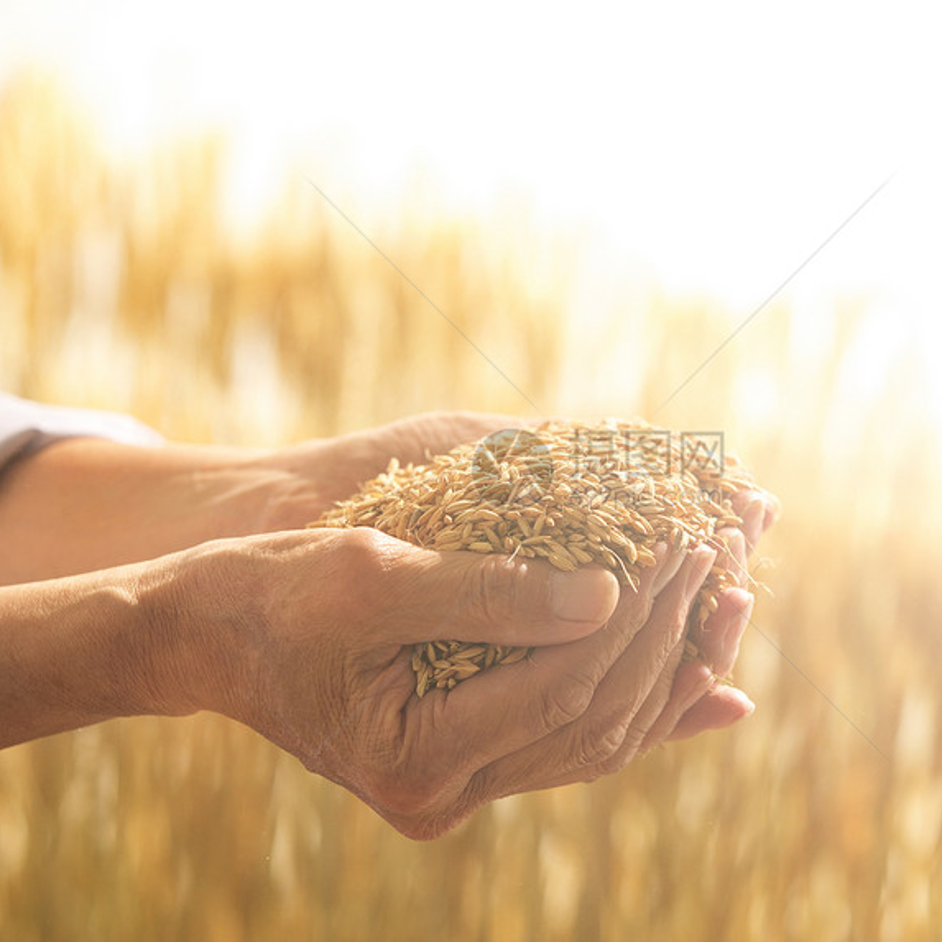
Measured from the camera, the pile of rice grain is 41.9cm away.
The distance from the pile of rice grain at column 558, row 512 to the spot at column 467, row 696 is 5.9cm.
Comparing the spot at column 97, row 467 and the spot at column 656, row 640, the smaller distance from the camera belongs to the spot at column 656, row 640.
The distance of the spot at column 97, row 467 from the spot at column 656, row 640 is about 25.2cm.
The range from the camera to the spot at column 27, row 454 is 55.4cm.
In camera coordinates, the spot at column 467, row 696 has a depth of 40.6cm.
